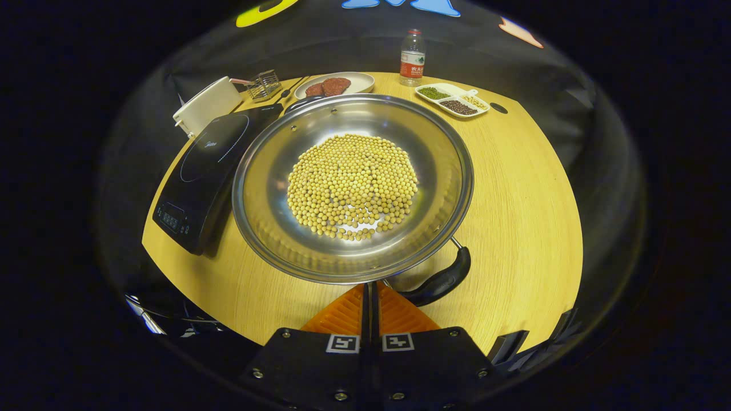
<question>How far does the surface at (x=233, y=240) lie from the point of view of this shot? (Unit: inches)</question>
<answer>8.5in.</answer>
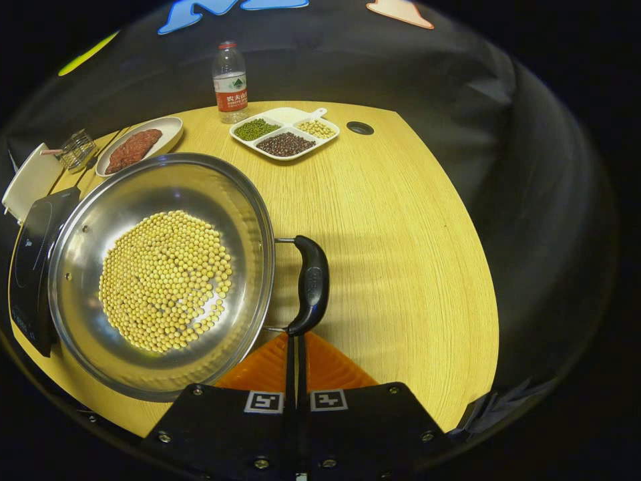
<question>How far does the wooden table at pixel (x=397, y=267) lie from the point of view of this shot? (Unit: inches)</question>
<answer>8.8in.</answer>
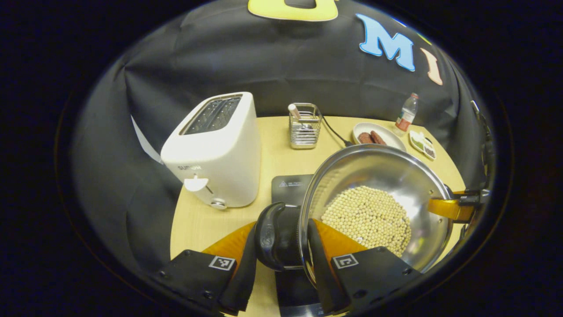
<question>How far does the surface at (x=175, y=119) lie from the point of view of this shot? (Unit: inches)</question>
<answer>16.5in.</answer>
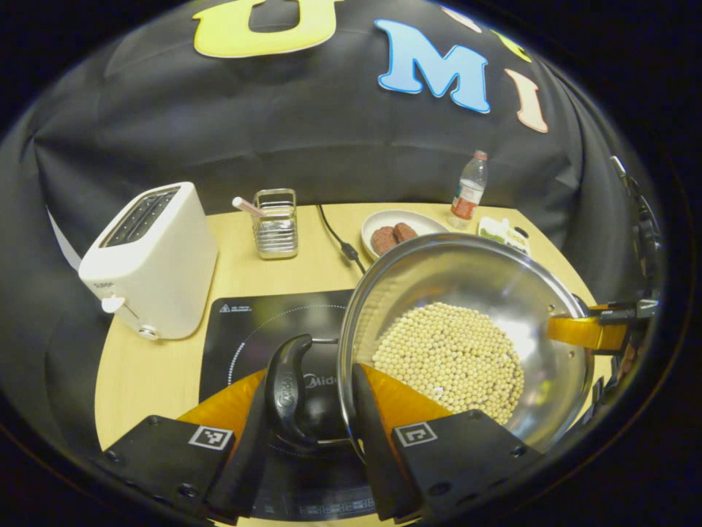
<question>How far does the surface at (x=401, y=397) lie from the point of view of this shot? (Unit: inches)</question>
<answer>3.7in.</answer>
